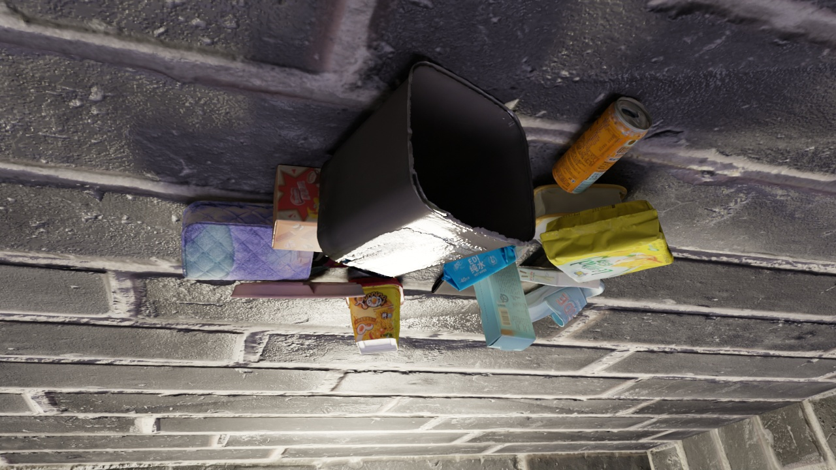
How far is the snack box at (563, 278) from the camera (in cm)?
109.9
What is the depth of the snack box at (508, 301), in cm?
108.2
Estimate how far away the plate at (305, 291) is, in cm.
103.9
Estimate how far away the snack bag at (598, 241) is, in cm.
89.6
